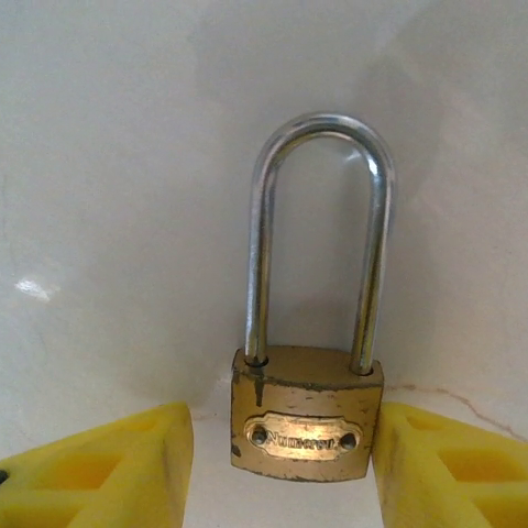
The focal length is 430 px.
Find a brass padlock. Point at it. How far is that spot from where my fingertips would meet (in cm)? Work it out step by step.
Where the fingertips would meet: at (281, 424), depth ≈ 9.4 cm
Brass padlock: at (304, 411), depth ≈ 8.3 cm
Forward = object depth - fingertip depth = 8.3 - 9.4 = -1.1 cm
Right of the fingertips ≈ 0.4 cm
Down from the fingertips ≈ -0.6 cm
Total distance = √(forward² + right² + down²) = √((-1.1)² + 0.4² + (-0.6)²) = 1.3 cm
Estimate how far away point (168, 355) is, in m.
0.09
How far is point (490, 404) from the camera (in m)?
0.10
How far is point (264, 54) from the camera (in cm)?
6.9
